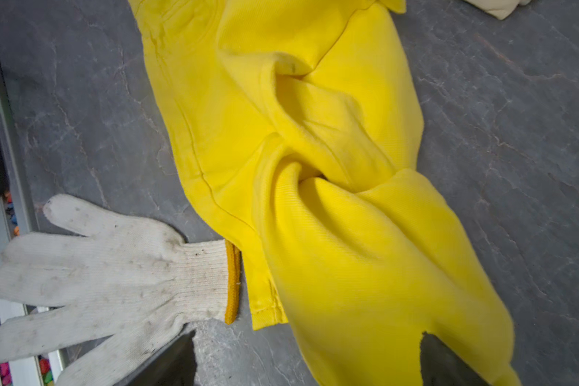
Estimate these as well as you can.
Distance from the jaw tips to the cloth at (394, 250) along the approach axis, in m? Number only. 0.045
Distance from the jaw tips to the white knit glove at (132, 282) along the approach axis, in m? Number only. 0.104
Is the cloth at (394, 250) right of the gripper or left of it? right
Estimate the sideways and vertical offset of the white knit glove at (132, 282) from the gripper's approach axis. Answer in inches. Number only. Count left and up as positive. (+6.0, -2.4)
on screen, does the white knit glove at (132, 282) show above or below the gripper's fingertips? above
